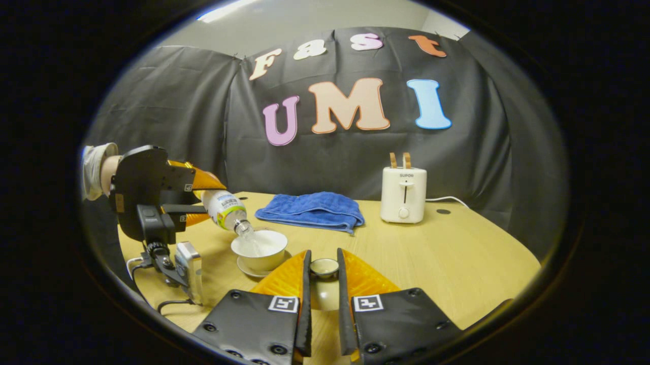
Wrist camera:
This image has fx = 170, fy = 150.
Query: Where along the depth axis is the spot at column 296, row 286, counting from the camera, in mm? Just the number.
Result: 83
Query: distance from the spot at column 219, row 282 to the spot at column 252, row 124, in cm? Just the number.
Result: 106.4
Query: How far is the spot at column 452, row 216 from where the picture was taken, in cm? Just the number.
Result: 41.2
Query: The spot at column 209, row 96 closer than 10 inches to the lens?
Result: no
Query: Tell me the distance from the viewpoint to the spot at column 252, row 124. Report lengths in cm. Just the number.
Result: 94.8
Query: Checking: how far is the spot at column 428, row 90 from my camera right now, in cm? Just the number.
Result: 49.8
